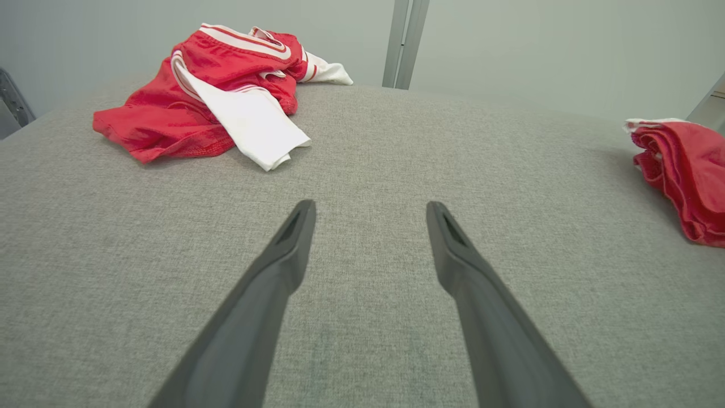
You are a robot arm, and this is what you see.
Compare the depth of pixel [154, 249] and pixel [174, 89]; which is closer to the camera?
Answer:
pixel [154, 249]
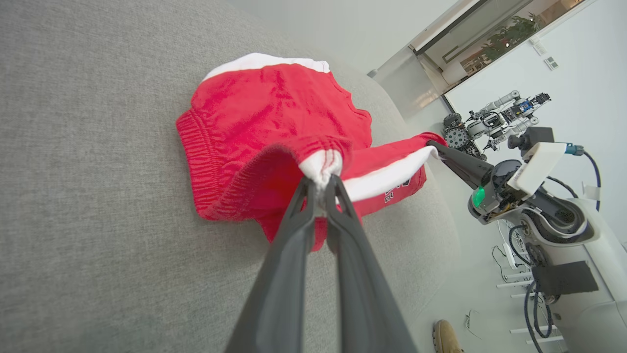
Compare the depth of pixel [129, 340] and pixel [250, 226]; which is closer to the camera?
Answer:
pixel [129, 340]
